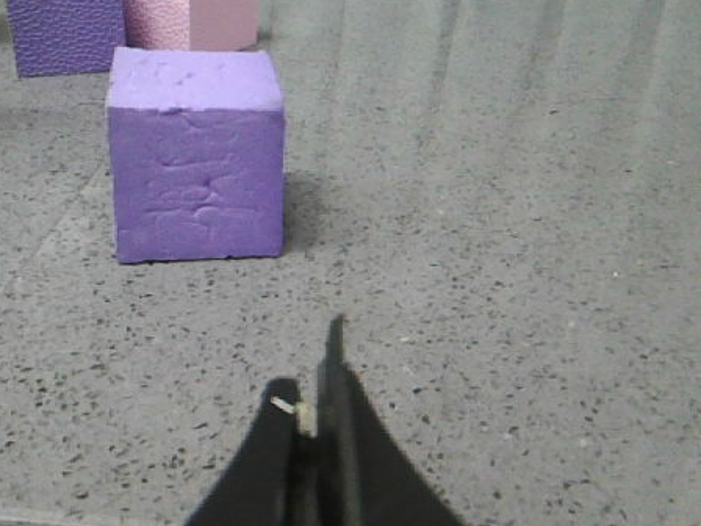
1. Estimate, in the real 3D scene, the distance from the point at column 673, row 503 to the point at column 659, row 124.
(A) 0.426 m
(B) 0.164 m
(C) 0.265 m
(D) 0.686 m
C
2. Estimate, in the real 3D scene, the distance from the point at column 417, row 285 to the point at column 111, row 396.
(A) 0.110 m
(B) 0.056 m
A
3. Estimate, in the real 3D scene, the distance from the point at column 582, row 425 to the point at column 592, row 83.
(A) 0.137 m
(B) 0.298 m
B
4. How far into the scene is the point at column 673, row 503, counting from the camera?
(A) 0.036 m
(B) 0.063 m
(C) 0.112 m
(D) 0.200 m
D
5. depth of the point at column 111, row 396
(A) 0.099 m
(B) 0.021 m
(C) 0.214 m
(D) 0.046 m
C
